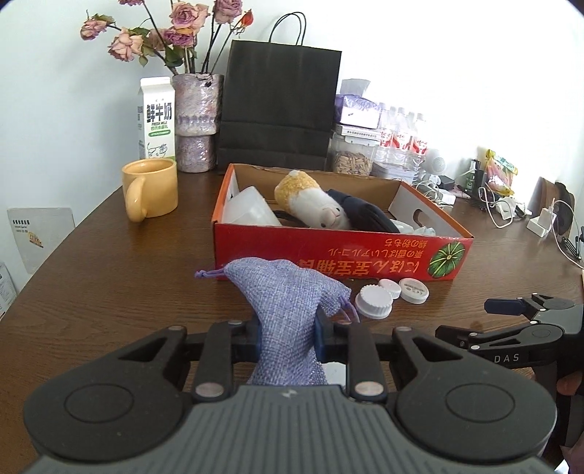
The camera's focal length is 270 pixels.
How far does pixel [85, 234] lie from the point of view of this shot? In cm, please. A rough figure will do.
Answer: around 33cm
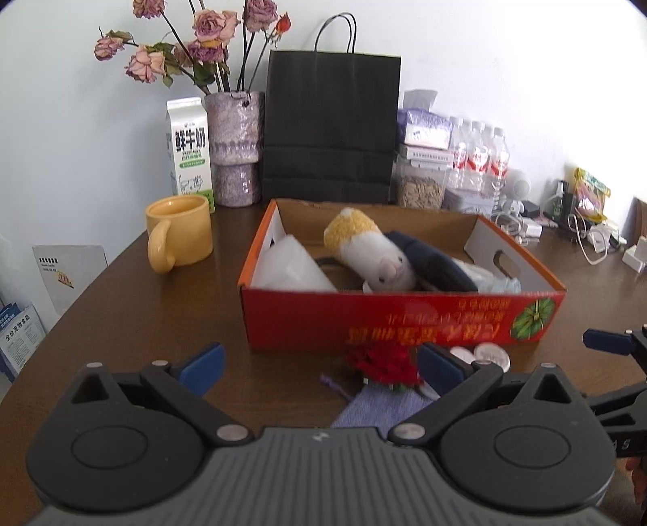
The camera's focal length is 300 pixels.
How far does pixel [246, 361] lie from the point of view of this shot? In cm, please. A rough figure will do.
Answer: around 25cm
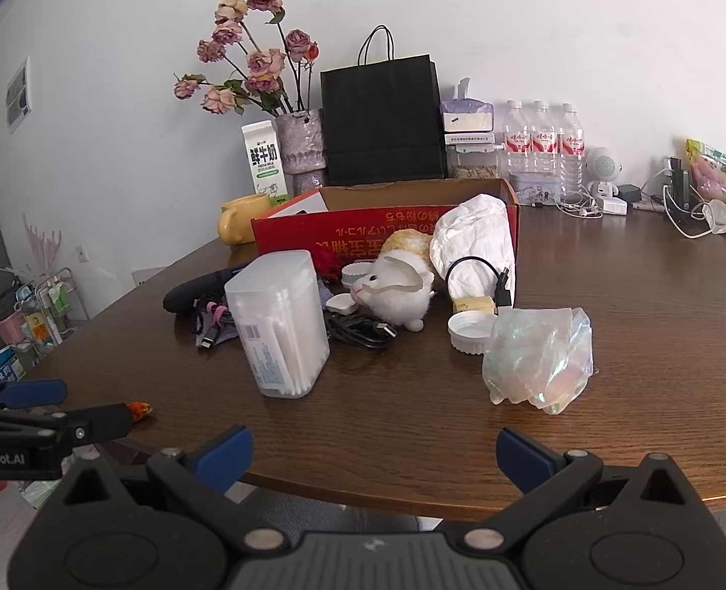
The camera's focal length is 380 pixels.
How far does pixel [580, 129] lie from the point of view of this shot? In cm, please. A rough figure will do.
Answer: around 67cm
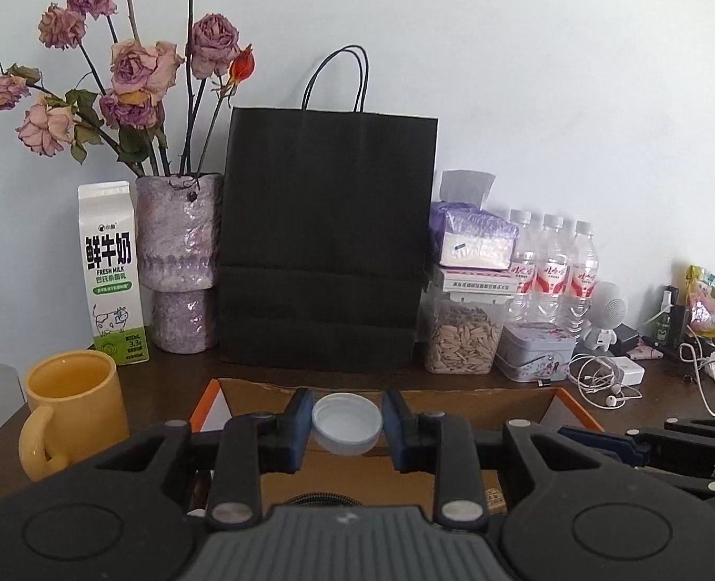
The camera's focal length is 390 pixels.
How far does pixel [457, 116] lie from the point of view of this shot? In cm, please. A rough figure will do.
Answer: around 53cm
